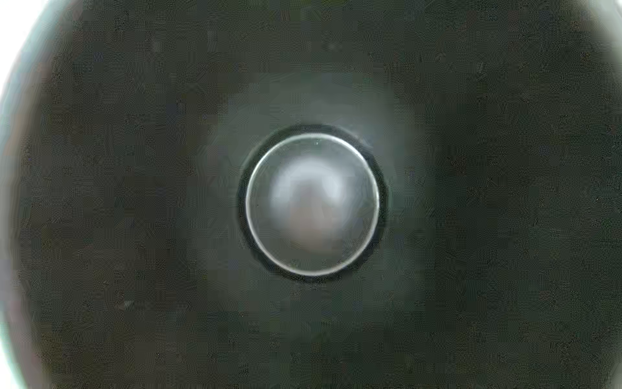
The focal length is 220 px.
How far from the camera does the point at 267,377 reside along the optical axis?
8.1cm

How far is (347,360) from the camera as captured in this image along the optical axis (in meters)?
0.088

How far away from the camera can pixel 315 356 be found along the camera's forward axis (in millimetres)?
88

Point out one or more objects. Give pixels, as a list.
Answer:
- black cup (313,201)

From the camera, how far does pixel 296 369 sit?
0.084 metres

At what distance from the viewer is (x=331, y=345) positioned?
0.091 metres

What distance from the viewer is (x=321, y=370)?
0.065 meters

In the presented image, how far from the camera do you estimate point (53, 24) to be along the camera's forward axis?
0.130 feet

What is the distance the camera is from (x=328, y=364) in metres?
0.067

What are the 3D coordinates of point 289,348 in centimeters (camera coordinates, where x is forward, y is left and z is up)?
(7.5, 0.5, -4.6)

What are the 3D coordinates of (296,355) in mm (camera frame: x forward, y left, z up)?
(88, 3, -57)
